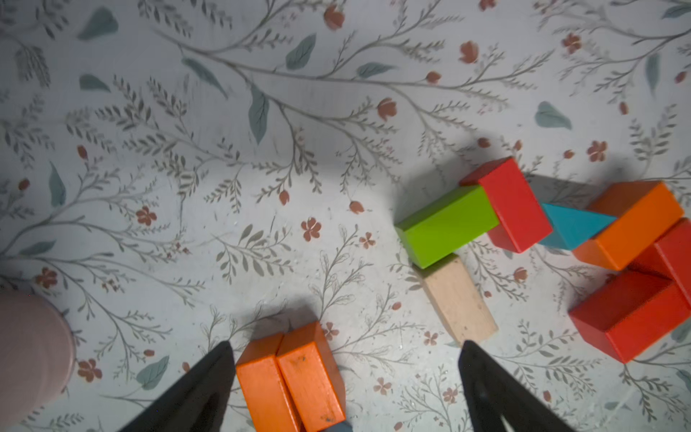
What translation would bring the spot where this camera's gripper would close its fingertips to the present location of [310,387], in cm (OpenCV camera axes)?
(-2.4, 6.1, 7.2)

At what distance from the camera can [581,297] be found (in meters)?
0.201

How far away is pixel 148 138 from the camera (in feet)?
0.599

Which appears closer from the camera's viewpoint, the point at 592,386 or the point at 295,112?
the point at 295,112

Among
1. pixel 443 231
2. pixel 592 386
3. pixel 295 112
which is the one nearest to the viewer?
pixel 443 231

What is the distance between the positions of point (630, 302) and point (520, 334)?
7.7 centimetres

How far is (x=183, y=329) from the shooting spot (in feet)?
0.632

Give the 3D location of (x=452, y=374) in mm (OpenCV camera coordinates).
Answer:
(89, 124, 202)

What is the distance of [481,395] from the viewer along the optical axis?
81mm

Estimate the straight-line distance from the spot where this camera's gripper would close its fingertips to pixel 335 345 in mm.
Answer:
113

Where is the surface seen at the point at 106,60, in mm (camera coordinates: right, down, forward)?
(-177, -107, 178)

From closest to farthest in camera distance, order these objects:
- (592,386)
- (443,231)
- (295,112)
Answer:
(443,231) → (295,112) → (592,386)

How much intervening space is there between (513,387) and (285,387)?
149 mm

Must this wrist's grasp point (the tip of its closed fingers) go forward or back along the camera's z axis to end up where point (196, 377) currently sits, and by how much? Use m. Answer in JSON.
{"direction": "back", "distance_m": 0.021}

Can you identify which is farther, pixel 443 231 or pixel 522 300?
pixel 522 300

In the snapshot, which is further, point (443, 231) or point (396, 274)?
point (396, 274)

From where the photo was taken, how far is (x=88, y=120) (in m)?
0.181

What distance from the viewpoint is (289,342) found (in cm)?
17.8

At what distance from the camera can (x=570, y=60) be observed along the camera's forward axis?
18.7cm

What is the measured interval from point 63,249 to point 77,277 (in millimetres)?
23

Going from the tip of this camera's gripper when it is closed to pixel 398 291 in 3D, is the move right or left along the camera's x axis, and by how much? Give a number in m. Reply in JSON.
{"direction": "right", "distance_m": 0.043}

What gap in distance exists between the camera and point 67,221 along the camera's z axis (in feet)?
0.606

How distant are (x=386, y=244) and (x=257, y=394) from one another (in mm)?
135

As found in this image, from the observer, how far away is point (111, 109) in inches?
7.12

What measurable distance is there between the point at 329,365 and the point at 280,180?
13.4 centimetres

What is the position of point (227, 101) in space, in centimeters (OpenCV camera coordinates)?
(-8.9, -8.1, 18.3)

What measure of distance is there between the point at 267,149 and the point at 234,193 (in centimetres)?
4.1
